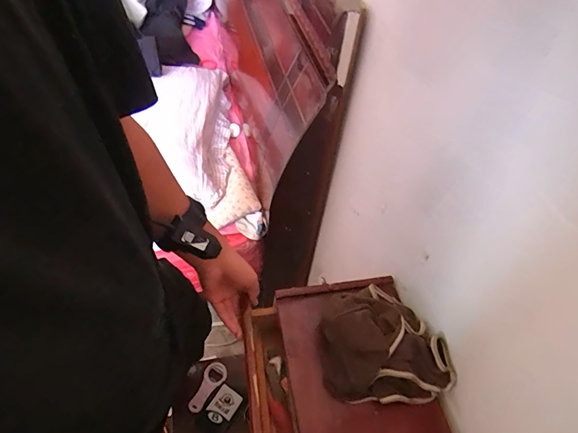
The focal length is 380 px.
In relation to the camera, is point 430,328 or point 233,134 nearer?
point 430,328

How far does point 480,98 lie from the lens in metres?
0.408

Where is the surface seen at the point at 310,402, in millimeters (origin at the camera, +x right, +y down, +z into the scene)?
(29, 257, 527)

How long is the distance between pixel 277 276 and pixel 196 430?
40.6cm

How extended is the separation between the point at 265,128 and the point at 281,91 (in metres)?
0.210

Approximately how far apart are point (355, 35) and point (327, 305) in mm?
437

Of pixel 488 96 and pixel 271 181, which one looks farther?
pixel 271 181

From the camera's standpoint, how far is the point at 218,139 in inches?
46.83

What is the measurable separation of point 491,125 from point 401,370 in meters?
0.324

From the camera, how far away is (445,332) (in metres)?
0.522

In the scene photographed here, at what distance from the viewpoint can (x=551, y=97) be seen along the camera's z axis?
1.075ft

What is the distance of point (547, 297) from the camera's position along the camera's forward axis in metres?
0.363

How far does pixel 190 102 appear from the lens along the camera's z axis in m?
1.195

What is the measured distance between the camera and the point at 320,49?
743mm

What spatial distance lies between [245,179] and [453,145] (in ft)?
2.251

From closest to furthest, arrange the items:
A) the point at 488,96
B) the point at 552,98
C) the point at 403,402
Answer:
the point at 552,98
the point at 488,96
the point at 403,402

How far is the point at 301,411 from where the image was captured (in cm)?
52.1

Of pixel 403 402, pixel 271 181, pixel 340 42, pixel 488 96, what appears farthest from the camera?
pixel 271 181

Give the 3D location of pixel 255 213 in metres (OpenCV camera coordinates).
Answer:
(-0.088, -0.007, 1.019)

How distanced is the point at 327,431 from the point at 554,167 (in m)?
0.411

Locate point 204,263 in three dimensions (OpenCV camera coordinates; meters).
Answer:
(-0.118, 0.066, 0.534)

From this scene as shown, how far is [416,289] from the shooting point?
58.5 cm
